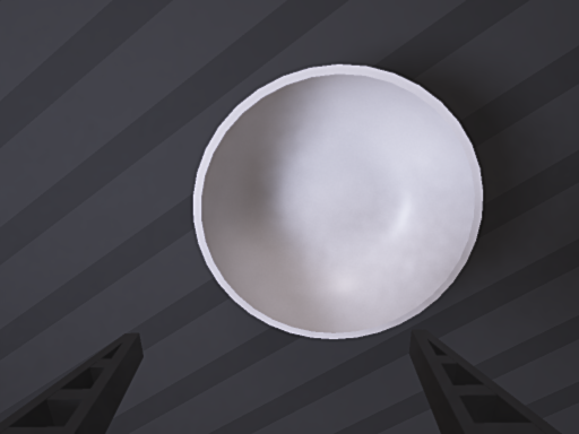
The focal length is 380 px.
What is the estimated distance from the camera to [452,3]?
15.2 centimetres

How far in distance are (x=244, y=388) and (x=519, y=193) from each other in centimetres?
17.9

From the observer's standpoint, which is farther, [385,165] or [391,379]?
[391,379]

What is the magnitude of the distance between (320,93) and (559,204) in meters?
0.127

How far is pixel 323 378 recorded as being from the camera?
21.5 cm

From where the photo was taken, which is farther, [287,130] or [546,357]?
[546,357]

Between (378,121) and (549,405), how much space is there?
0.640ft

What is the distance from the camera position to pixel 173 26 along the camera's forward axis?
0.519 feet

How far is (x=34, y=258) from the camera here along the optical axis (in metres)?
0.196

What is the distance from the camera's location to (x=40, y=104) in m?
0.170

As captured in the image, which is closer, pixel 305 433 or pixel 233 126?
pixel 233 126

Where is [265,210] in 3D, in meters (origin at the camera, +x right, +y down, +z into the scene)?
(-0.011, -0.003, 0.178)

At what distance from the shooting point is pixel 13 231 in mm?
191

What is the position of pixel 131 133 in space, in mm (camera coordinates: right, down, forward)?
(-72, -38, 173)

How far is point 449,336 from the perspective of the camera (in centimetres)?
20.4

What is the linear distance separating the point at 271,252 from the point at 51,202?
11.1cm

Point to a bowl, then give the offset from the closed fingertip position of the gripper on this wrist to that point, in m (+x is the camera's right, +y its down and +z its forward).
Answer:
(337, 201), offset (0.027, -0.049, 0.051)

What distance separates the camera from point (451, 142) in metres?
0.141
